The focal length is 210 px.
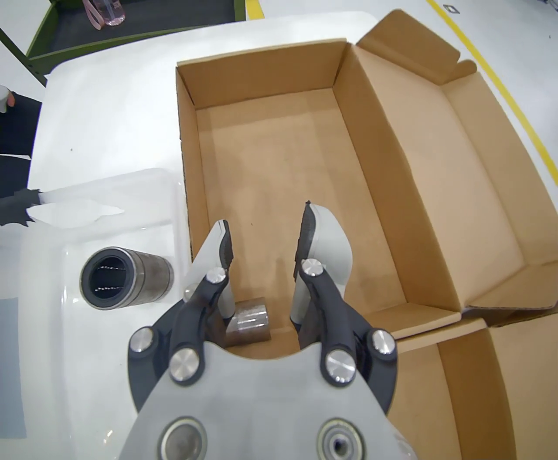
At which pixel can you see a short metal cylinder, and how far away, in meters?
(250, 320), 0.184 meters

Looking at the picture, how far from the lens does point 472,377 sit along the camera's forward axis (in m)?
0.168

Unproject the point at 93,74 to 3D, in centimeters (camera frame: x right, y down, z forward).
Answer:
(-29.5, -23.5, 31.2)

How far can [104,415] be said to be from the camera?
0.190 meters

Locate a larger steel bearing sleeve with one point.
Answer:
(124, 283)

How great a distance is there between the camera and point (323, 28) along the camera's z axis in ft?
1.088

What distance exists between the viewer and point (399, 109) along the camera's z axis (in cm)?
22.0

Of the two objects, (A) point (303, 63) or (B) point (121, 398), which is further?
(A) point (303, 63)

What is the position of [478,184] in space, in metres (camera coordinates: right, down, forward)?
(0.257, -0.044, 0.247)

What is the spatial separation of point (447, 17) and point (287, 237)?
1.974 metres

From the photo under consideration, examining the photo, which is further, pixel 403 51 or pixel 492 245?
pixel 403 51

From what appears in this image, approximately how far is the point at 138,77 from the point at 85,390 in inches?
16.41

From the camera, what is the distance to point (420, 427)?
7.30 inches

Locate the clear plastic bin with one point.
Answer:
[109,196]

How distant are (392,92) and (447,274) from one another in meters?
0.201

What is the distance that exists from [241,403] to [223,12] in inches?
35.75

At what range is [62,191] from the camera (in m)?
0.154

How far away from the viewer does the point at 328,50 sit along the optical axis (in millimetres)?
242

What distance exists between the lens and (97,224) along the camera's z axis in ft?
0.707

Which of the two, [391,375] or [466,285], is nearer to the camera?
[391,375]
